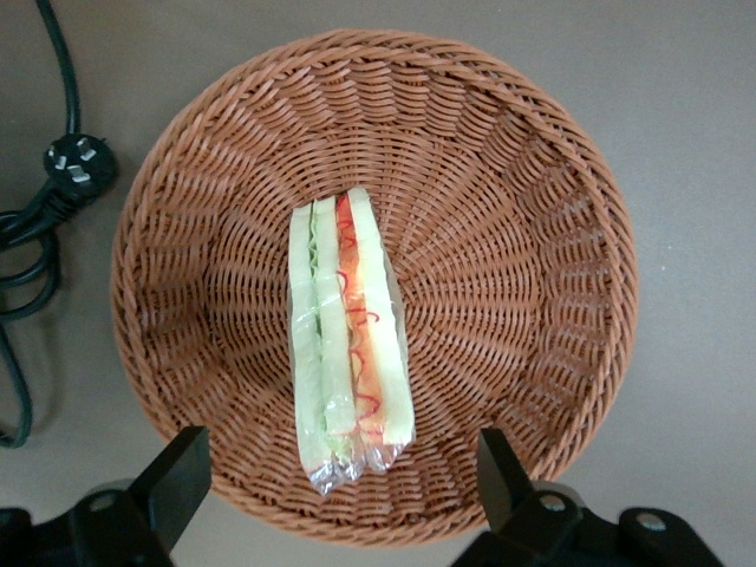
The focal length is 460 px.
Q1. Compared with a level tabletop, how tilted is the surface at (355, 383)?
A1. ~43°

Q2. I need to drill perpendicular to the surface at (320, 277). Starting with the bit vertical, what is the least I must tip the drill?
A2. ~47°

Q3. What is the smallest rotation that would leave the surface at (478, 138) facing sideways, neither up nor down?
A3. ~27°

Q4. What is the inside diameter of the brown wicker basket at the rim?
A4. ~10.7 inches

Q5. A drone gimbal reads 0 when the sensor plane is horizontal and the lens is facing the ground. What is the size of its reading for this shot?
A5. ~9°

